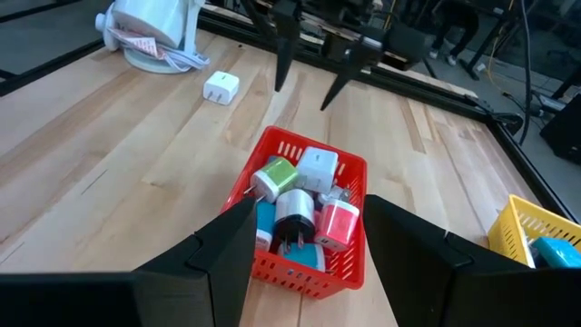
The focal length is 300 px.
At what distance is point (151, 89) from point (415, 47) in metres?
0.338

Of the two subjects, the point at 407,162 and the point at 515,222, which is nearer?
the point at 515,222

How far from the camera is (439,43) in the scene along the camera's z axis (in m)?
3.694

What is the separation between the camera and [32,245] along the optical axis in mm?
223

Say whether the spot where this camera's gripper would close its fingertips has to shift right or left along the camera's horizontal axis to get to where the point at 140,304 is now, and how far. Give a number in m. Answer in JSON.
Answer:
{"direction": "left", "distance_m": 0.030}

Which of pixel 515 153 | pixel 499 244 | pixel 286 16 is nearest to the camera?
pixel 286 16

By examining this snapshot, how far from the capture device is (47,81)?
0.365 metres

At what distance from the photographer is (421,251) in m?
0.068

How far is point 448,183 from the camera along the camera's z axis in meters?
0.432

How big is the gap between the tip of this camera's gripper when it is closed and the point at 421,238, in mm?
44

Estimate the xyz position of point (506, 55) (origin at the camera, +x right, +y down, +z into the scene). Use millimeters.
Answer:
(2832, -1367, 3827)

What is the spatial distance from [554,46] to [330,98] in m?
4.828

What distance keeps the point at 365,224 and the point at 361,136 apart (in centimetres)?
37.6

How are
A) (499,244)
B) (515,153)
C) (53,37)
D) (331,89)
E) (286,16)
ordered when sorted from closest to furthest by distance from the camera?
(286,16) < (331,89) < (499,244) < (515,153) < (53,37)

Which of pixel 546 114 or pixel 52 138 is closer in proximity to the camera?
pixel 52 138

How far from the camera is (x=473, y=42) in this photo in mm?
3674

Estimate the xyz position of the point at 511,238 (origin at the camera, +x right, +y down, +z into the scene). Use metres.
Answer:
(0.236, 0.083, 0.311)

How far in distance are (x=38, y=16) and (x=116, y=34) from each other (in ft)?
8.324

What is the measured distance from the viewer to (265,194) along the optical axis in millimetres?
263

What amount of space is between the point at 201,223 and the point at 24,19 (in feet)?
9.032

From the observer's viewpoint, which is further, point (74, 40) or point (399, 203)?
point (74, 40)

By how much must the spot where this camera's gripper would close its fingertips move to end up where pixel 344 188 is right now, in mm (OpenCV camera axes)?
(49, 11, 210)

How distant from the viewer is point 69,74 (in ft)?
1.270

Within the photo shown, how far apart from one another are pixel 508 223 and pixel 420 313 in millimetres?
336

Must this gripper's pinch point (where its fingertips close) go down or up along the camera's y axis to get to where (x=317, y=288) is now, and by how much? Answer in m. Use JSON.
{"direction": "down", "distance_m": 0.079}

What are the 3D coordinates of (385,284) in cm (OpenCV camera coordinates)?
(2.9, 3.7, 8.9)

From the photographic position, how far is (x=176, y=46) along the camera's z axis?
16.81 inches
